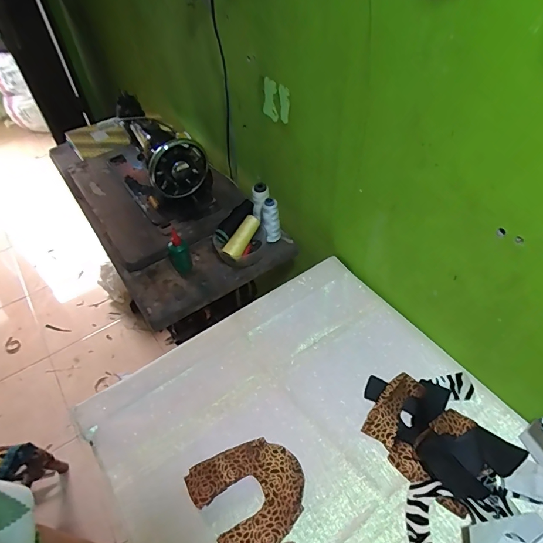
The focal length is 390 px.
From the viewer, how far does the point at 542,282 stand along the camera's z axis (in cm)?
51.8

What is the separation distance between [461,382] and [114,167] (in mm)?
1060

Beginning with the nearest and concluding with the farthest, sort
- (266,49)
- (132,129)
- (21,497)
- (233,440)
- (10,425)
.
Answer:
(21,497) < (233,440) < (266,49) < (132,129) < (10,425)

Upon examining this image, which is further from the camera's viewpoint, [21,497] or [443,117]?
[443,117]

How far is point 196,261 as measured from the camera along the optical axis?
3.111 ft

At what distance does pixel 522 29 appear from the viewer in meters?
0.401

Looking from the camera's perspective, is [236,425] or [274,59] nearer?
[236,425]

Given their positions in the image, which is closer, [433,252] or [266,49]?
[433,252]

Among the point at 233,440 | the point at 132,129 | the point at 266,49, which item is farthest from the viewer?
the point at 132,129

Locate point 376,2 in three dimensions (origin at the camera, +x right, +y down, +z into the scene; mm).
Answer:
(135, -348, 514)

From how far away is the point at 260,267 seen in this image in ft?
3.024

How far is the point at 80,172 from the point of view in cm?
116.9

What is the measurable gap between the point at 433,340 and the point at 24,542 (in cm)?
68.8

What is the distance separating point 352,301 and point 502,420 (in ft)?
1.078

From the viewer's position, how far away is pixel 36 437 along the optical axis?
139.1 cm

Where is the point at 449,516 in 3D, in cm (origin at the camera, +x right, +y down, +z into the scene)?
(25.7, 35.4, 56.8)

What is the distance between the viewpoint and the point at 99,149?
1.245 meters

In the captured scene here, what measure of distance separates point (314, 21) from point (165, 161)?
407mm

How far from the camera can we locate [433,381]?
69.9 cm

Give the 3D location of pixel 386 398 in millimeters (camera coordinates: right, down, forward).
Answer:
(193, 214, 663)

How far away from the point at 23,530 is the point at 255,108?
86.5cm

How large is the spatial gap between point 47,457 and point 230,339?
81.4cm

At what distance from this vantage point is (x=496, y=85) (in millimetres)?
455
